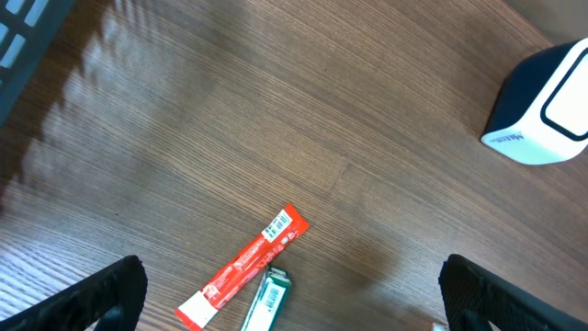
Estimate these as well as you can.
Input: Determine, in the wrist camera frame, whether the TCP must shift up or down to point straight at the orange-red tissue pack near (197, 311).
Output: down
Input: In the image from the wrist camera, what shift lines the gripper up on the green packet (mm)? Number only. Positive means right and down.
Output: -19, 153
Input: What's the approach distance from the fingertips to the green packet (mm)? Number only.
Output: 132
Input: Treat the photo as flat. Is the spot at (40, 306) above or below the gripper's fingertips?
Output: Below.
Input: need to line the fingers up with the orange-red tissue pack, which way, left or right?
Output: left
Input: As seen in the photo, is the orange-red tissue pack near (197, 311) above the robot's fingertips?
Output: No.
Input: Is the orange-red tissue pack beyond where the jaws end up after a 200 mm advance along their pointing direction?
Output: No.
